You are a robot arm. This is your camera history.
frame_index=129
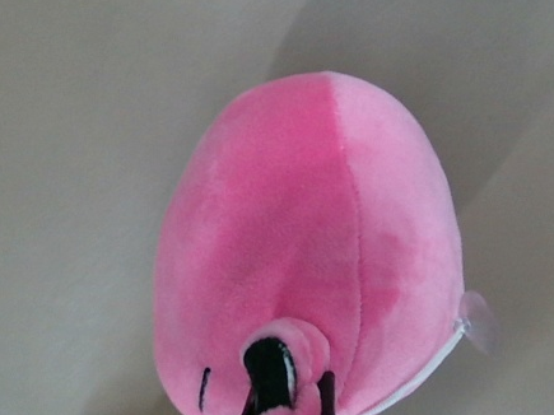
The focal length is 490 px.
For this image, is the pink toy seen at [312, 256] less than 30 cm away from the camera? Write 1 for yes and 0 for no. 1
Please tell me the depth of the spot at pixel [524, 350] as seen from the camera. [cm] 36.4
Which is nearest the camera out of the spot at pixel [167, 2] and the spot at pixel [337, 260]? spot at pixel [337, 260]
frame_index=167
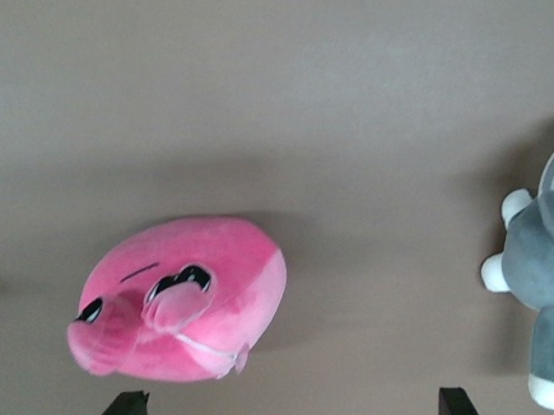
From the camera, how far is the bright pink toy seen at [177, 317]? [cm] 34.0
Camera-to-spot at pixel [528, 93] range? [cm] 47.4
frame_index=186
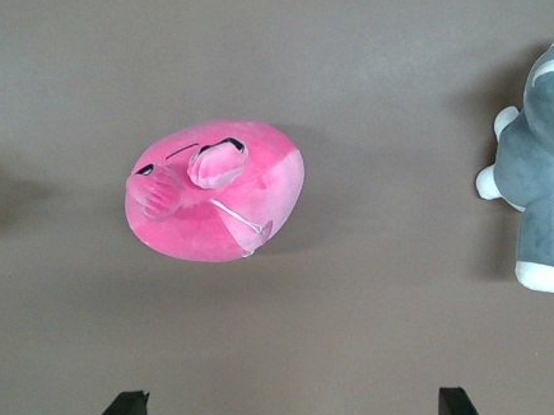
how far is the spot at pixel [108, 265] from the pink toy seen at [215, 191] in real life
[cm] 25.4
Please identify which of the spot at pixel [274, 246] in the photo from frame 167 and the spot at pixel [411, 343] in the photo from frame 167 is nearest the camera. spot at pixel [274, 246] in the photo from frame 167
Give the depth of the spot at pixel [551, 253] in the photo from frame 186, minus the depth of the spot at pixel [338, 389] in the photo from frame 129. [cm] 29.8
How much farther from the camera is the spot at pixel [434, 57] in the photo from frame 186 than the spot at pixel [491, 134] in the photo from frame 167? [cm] 7.5
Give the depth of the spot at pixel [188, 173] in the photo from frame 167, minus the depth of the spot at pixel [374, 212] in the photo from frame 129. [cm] 34.4
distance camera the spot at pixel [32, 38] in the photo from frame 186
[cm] 59.5
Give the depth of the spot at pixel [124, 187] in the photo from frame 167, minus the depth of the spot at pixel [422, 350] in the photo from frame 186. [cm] -10.3
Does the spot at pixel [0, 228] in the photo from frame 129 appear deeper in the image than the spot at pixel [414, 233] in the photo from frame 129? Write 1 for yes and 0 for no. 1
